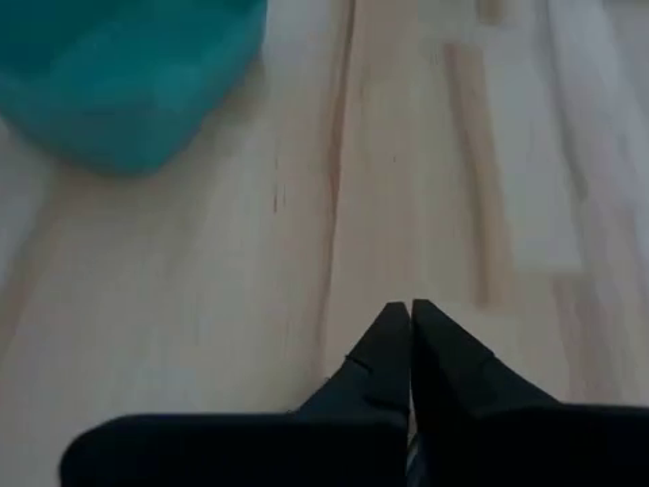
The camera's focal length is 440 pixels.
**Question:** Can you estimate how far the surface at column 290, row 194 is from the surface at column 298, row 77? No need to be exact. Reply in plain English.
**Answer:** The direct distance between the surface at column 298, row 77 and the surface at column 290, row 194 works out to 3 inches.

**Question:** How far is the surface at column 46, row 215 from me, looking through this camera? No need to be exact. Reply in plain English.
**Answer:** The camera is separated from the surface at column 46, row 215 by 8 inches.

**Question:** Looking at this photo, what's the depth of the surface at column 290, row 194? No need to be exact. Reply in plain English.
**Answer:** The surface at column 290, row 194 sits 9 inches from the camera.

